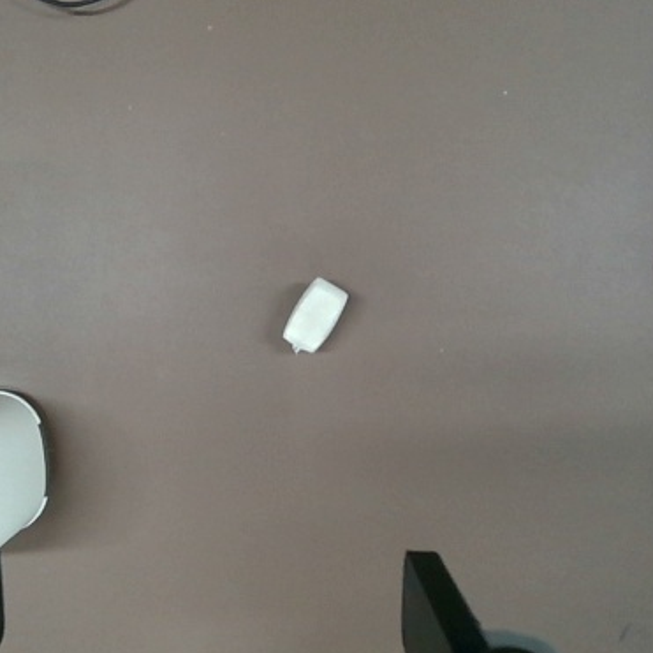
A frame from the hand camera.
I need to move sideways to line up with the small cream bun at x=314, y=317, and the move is 7 cm right.
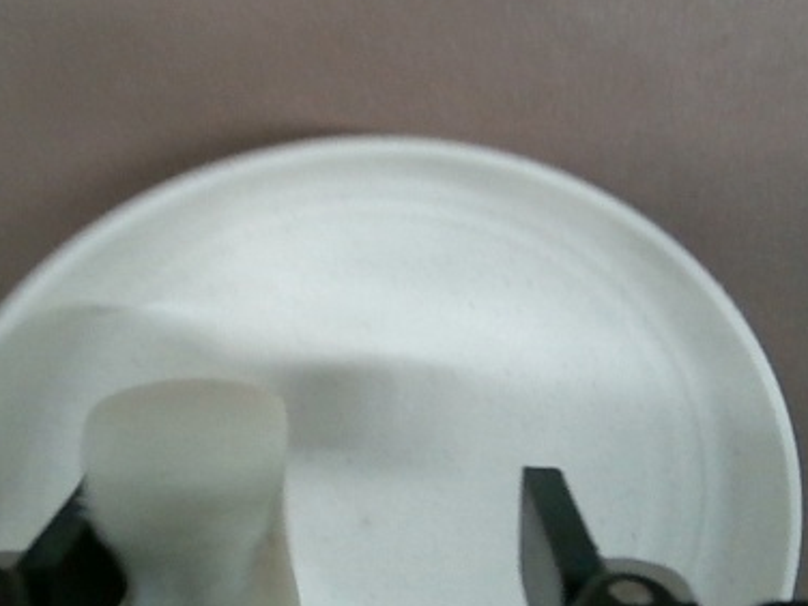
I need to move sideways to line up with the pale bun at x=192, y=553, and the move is 2 cm left.
